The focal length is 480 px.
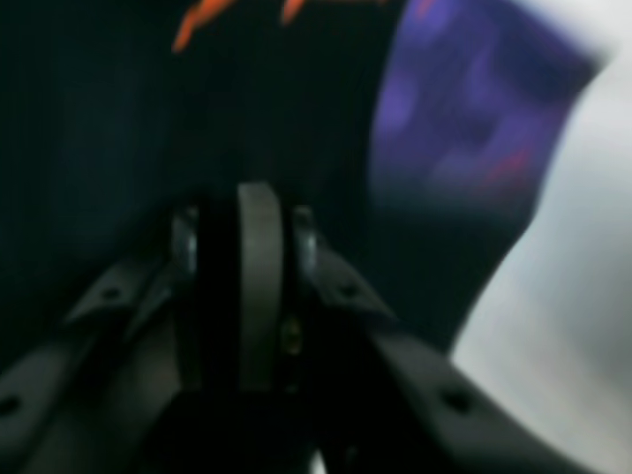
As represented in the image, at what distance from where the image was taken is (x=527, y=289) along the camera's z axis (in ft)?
0.619

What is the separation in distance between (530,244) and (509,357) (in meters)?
0.042

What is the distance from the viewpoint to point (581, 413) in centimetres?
18.9

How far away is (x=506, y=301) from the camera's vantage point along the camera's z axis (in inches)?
7.38

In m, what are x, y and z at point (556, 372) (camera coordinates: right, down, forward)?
(0.085, 0.049, 0.188)

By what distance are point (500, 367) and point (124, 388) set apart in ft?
0.494

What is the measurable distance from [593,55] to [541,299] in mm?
91

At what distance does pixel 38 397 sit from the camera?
0.056 meters

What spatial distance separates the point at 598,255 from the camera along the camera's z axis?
193mm

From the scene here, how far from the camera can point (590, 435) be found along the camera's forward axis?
190mm

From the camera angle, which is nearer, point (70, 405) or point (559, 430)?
point (70, 405)

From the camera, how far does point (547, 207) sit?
0.191m

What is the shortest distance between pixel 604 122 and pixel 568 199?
1.22 inches

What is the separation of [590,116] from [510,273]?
64 mm

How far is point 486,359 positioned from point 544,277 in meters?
0.036

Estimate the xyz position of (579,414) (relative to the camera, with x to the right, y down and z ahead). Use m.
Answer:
(0.094, 0.064, 0.189)

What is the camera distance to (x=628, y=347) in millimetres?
192

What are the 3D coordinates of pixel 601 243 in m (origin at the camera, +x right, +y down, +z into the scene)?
(0.102, 0.002, 0.193)

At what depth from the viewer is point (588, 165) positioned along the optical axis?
19.3 cm

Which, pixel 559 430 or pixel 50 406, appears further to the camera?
pixel 559 430
